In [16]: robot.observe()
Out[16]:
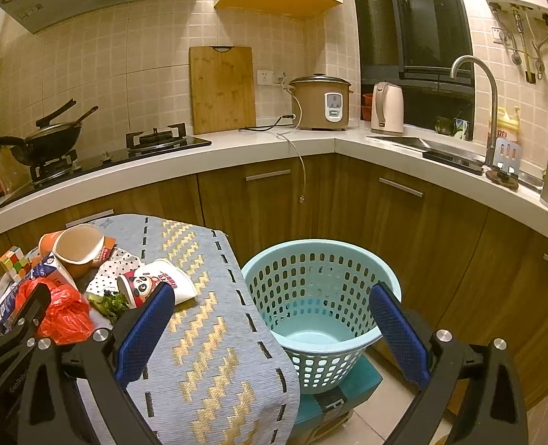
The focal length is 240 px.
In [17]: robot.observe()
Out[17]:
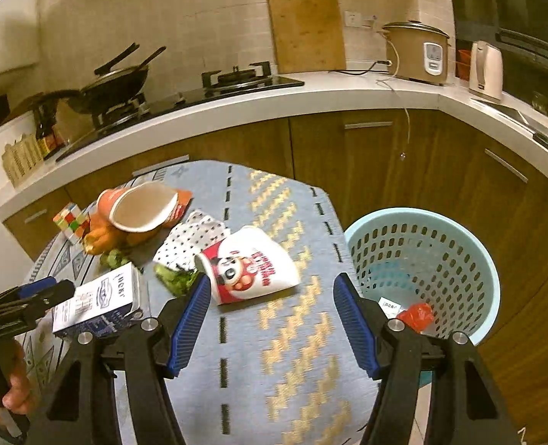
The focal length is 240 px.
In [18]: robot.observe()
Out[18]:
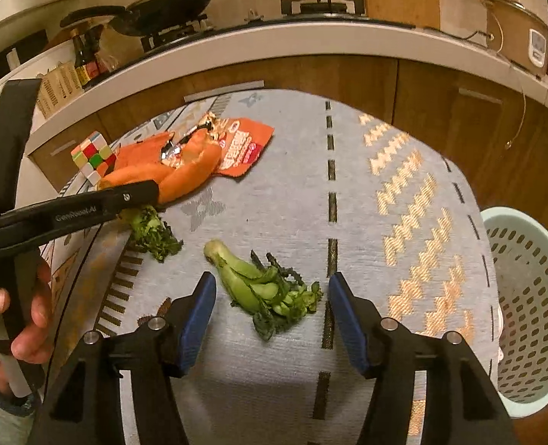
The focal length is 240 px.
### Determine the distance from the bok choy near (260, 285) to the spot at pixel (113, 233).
0.171 m

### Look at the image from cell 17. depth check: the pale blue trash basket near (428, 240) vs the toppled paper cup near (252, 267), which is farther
the pale blue trash basket

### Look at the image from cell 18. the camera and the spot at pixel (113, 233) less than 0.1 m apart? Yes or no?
no

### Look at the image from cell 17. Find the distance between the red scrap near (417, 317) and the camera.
0.364 m

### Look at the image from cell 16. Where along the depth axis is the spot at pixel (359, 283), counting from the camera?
0.446 m

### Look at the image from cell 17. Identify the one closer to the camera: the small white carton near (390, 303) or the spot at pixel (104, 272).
the spot at pixel (104, 272)

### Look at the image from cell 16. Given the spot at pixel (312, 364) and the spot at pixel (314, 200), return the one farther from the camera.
the spot at pixel (314, 200)

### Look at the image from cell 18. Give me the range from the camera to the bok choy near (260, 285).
0.119 m

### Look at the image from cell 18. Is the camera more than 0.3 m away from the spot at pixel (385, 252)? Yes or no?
no

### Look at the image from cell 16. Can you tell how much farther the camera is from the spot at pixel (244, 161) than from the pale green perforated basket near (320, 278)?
0.097 m

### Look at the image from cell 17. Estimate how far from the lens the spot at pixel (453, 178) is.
0.531 m

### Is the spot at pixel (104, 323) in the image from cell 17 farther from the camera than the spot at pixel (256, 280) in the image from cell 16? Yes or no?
no

